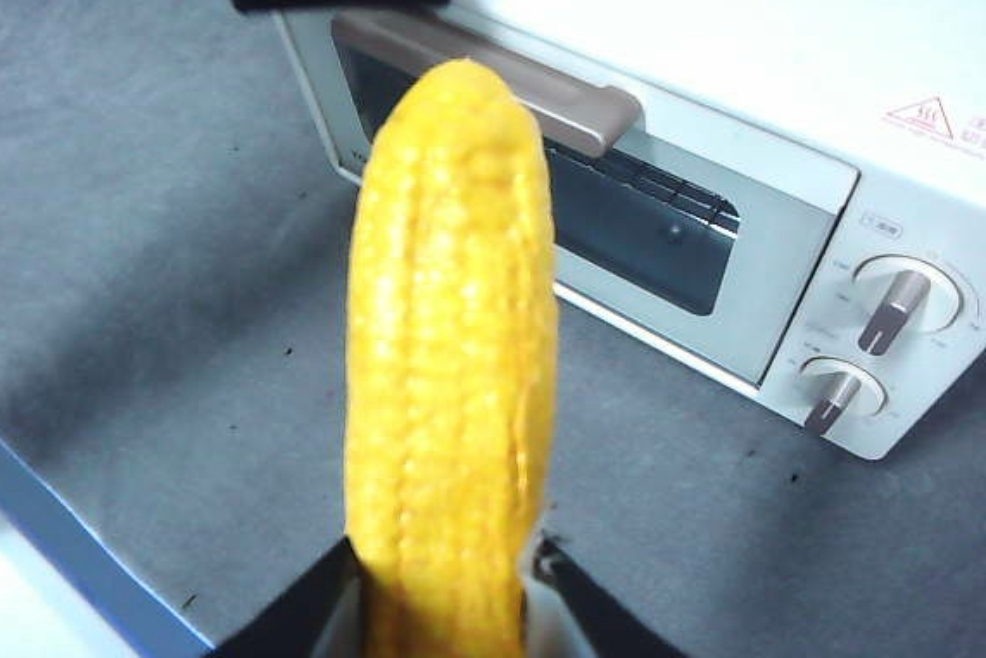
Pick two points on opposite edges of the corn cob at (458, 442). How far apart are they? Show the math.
Actual size ≈ 3.1 cm
Endpoints: (345, 439), (549, 445)
Size in the image = √((549 − 345)² + (445 − 439)²) = 204 px
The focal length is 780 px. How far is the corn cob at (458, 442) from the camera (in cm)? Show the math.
Distance from the camera = focal length × actual size ÷ size in the image = 780 × 3.1 ÷ 204 = 11.9 cm
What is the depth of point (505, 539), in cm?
11.5
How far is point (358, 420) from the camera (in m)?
0.116
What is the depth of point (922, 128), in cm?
25.1
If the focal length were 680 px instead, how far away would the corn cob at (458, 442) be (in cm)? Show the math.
Distance from the camera = focal length × actual size ÷ size in the image = 680 × 3.1 ÷ 204 = 10.3 cm
